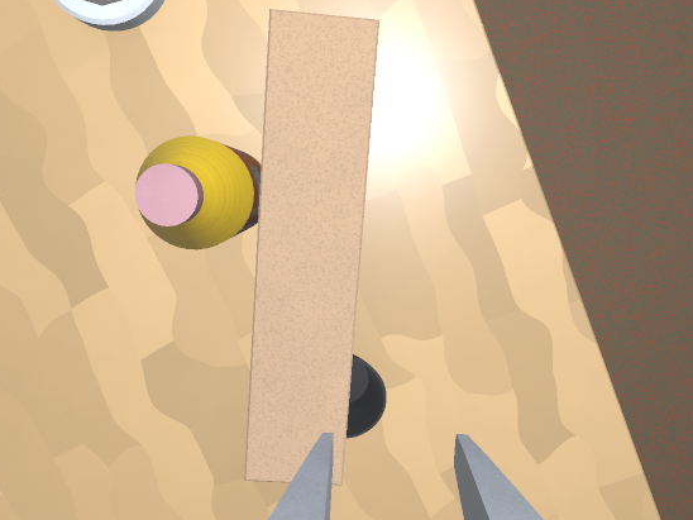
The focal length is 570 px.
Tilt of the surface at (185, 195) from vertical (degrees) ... 90
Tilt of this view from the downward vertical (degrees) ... 8
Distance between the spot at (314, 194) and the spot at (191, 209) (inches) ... 3.7
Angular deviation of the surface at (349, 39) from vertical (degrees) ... 90
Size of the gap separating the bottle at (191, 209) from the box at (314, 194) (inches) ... 0.8
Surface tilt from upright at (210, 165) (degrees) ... 29
